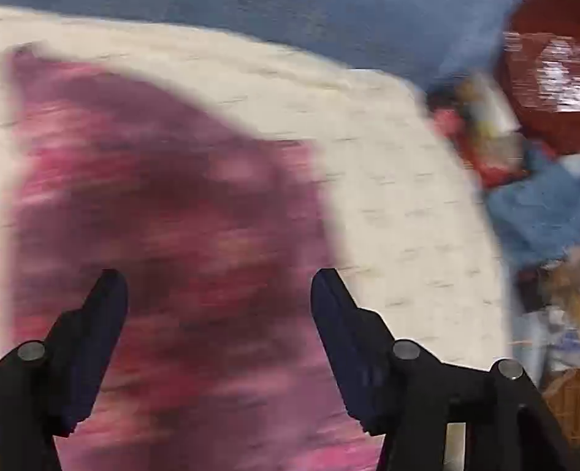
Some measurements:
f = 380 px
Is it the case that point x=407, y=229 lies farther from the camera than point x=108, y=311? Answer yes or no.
yes
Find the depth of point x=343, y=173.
about 306 millimetres
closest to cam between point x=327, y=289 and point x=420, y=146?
point x=327, y=289
